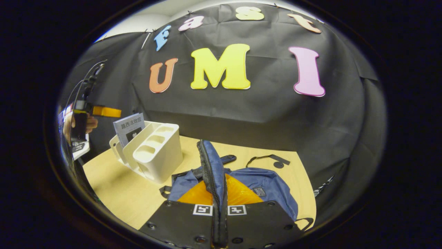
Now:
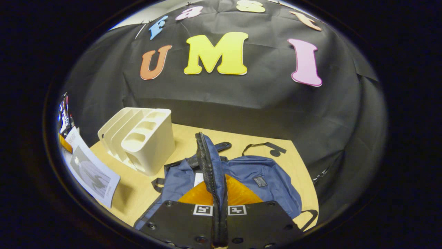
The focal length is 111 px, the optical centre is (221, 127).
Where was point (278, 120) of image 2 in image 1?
[282, 132]
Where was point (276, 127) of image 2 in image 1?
[280, 139]
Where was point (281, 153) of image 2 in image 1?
[284, 165]
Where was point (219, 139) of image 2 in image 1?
[224, 152]
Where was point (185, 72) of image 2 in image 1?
[192, 86]
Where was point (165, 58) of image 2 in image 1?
[173, 72]
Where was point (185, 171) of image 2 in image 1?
[191, 180]
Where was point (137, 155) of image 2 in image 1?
[147, 165]
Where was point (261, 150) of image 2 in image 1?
[265, 162]
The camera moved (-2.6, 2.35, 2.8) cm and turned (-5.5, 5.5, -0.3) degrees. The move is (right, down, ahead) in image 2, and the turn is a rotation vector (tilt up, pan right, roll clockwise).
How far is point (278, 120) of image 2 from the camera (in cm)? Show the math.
Match in image 1: (282, 132)
Lens distortion: too large to triangulate
Depth by eye ≈ 52.2 cm
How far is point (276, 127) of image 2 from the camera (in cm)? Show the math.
Match in image 1: (280, 139)
Lens distortion: too large to triangulate
Depth by eye ≈ 54.9 cm
